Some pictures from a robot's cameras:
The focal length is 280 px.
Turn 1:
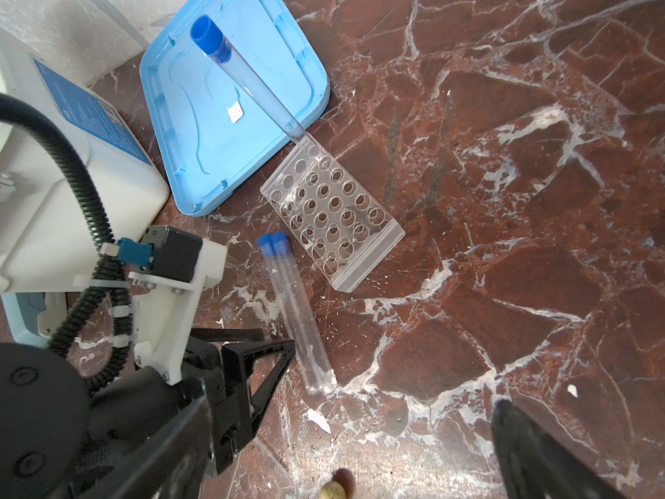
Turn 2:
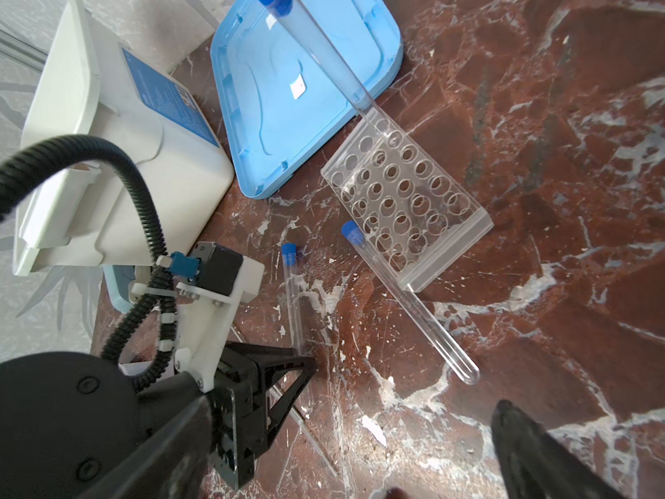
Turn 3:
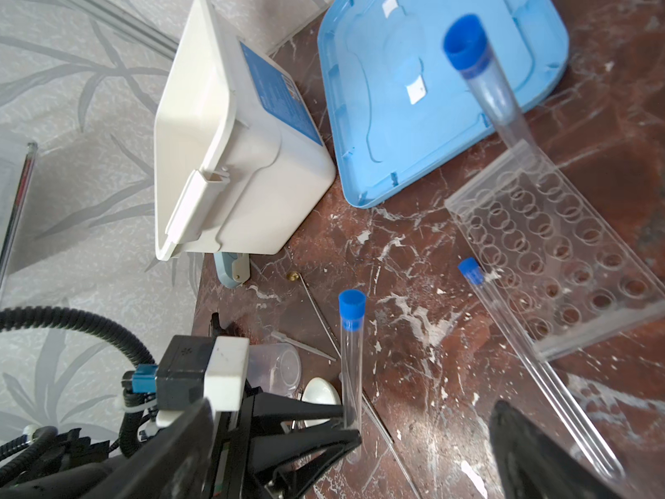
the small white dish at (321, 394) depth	34.5 centimetres
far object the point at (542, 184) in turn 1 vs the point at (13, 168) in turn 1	the point at (13, 168) in turn 1
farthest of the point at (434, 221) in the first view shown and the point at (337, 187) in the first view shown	the point at (337, 187) in the first view shown
